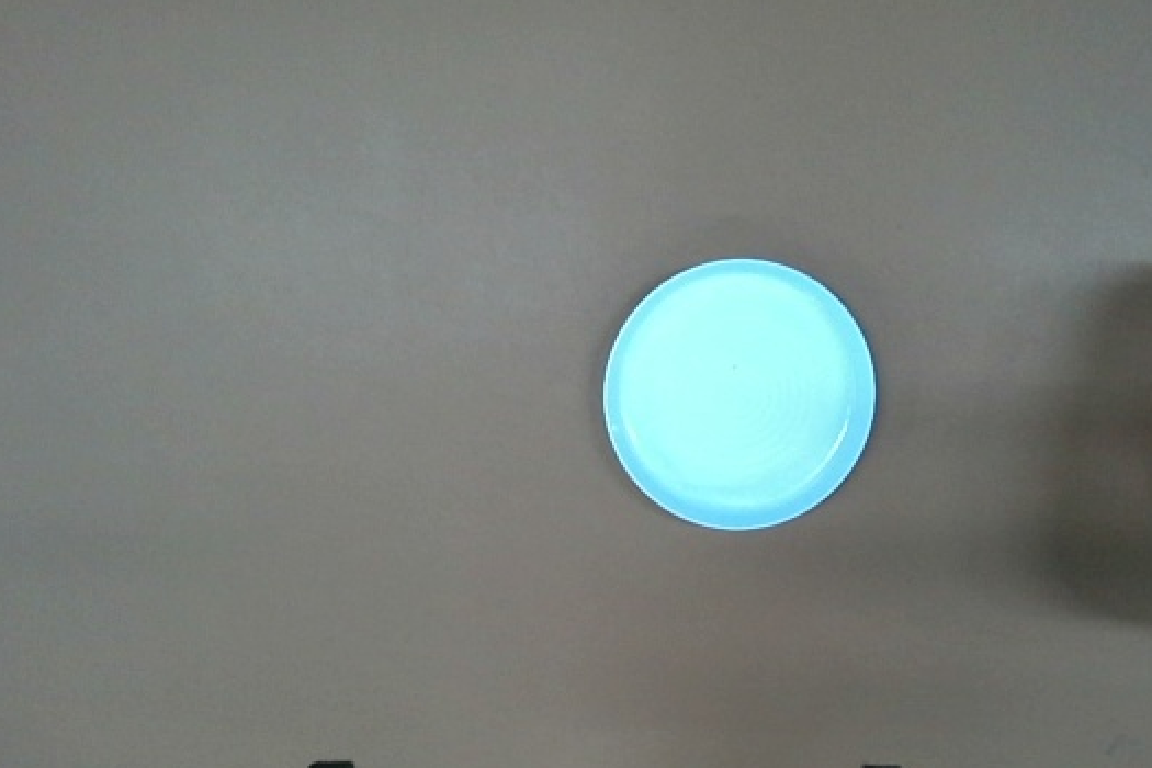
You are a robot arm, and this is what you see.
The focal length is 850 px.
* **object width the blue plate seen at (738, 374):** 18.4 centimetres
